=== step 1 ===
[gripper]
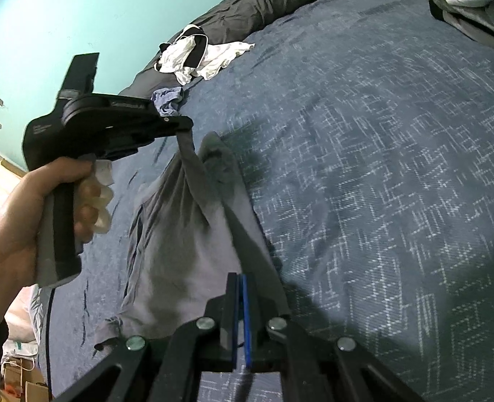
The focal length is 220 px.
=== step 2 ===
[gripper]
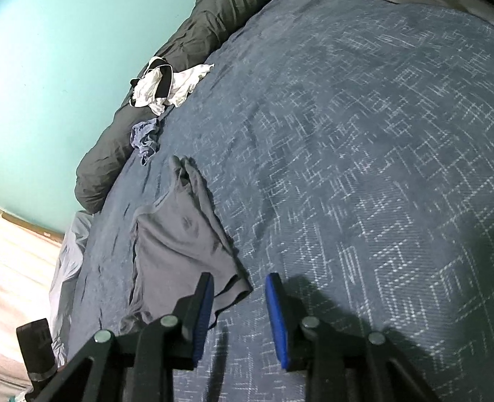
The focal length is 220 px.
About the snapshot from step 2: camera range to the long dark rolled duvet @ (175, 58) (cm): 67.8
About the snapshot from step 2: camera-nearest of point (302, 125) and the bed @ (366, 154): bed @ (366, 154)
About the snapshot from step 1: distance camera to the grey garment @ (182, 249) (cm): 20.4
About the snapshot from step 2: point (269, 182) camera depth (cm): 18.3
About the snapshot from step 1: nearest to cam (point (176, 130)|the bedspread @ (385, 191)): bedspread @ (385, 191)
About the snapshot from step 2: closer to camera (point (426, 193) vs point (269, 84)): point (426, 193)
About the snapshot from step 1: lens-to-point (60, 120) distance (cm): 11.3
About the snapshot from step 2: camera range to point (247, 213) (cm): 18.8
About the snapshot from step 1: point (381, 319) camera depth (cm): 8.5
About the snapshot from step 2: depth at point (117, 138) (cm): 86.0
